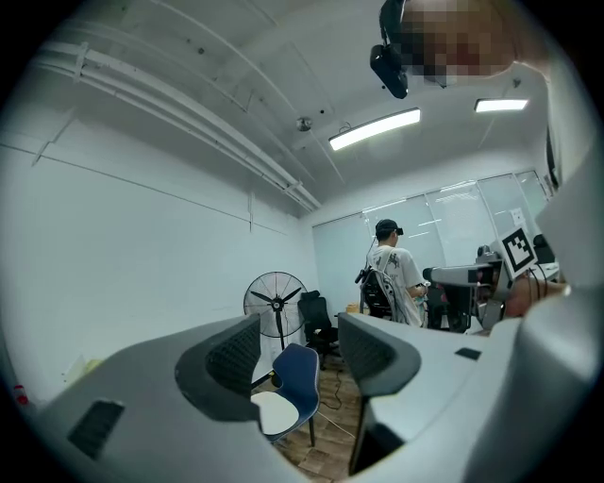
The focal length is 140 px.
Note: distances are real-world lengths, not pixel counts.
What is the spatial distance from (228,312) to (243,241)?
2.926 ft

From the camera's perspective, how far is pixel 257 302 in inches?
62.65

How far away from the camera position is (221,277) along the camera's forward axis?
141.3 cm

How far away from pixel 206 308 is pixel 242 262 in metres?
0.682

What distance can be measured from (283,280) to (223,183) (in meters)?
1.520

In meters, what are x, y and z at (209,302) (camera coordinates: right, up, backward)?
(-0.937, -0.599, -1.222)

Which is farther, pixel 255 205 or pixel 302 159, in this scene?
pixel 302 159

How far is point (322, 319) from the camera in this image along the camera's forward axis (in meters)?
2.280

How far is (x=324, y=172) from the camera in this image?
3106mm

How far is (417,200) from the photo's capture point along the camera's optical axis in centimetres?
206.7

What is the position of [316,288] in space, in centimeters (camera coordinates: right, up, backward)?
(28.4, -91.0, -276.5)

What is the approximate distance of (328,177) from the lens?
3025mm

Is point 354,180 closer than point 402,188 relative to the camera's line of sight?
No

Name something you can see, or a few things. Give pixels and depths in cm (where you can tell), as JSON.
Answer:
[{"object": "cushion", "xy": [275, 413]}, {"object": "chair", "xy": [298, 373], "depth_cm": 83.2}]

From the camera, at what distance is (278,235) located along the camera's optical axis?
8.136 feet

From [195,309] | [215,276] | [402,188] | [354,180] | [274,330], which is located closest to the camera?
[195,309]

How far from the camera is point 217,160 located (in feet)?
5.449

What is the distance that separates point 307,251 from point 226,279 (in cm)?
181.5
